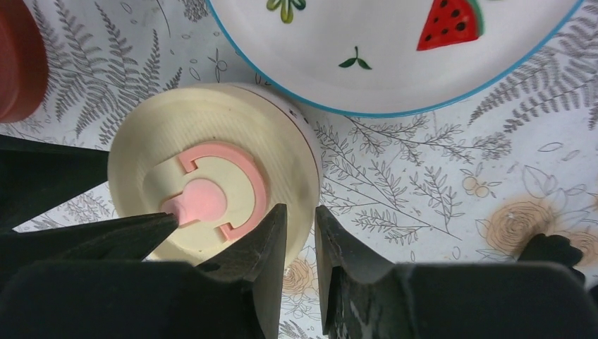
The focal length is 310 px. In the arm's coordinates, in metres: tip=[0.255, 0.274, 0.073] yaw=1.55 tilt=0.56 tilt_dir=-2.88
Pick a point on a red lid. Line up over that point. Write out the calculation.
Red lid: at (23, 63)
Spot straight below the gripper: (303, 203)
Offset right in the picture: about -0.202 m
Offset up in the picture: about 0.071 m
Picture right, in the arm's axes = (cos(yaw), sin(yaw)) = (cos(1.55), sin(1.55)) = (0.021, 1.000)
Picture up, in the arm's axes = (-sin(yaw), cos(yaw)) = (-1.000, 0.021)
Move = offset right * picture right + offset up * picture up = -0.202 * (0.021, 1.000) + 0.071 * (-1.000, 0.021) = (-0.075, -0.201) m
Goal = tip + move = (0.255, 0.274) + (-0.075, -0.201) = (0.180, 0.073) m
Distance to move = sqrt((-0.075)^2 + (-0.201)^2) = 0.215 m
Already lined up (within 0.02 m)? 0.215 >= 0.02, so no
